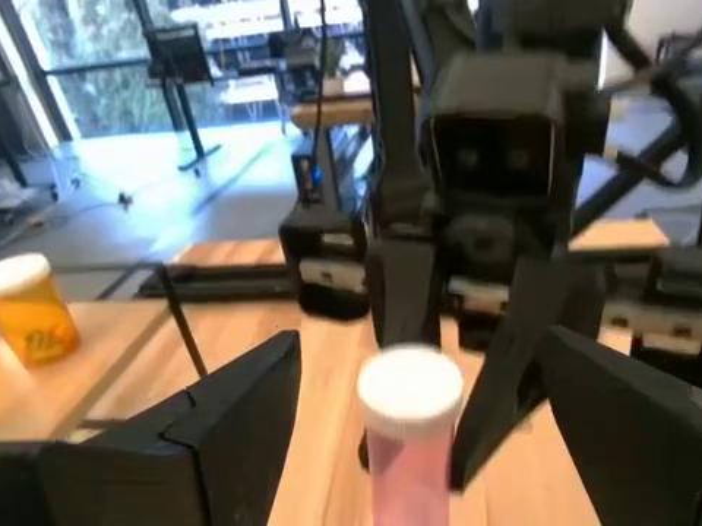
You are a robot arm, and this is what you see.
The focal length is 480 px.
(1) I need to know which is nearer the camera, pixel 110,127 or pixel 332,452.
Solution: Pixel 332,452
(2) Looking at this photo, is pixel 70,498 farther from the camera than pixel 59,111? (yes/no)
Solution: No
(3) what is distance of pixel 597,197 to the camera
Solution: About 51.4 cm
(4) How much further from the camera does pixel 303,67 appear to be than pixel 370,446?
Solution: About 368.8 cm
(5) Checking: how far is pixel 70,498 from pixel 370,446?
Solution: About 8.9 cm
